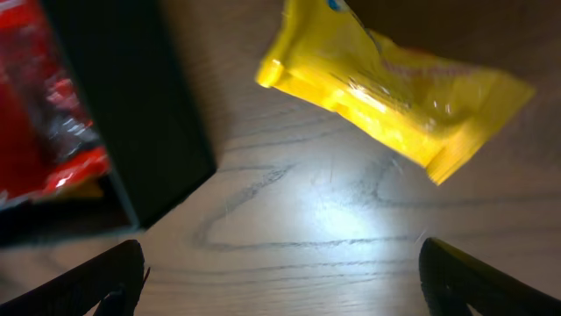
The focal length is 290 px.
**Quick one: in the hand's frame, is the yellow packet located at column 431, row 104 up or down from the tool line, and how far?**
up 40 mm

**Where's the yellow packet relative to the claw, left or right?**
right

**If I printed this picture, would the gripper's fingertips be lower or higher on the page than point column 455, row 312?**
higher

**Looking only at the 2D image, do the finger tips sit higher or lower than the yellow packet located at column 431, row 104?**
lower

